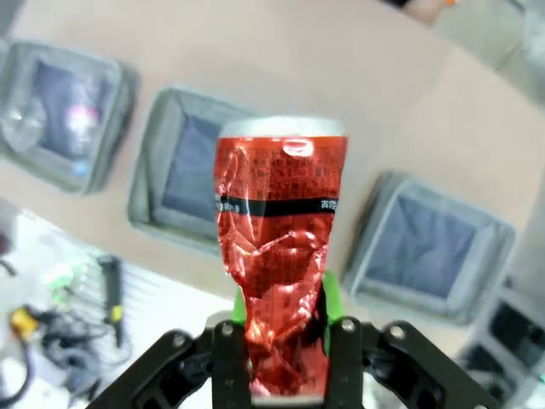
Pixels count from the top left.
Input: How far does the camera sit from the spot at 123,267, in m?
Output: 0.679 m
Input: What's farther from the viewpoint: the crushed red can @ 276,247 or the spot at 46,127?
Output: The spot at 46,127
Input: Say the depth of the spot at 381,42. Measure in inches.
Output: 17.8 in
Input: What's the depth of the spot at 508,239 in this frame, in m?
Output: 0.453 m
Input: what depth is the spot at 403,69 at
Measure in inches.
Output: 18.2 in
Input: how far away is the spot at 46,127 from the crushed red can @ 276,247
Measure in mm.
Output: 587 mm
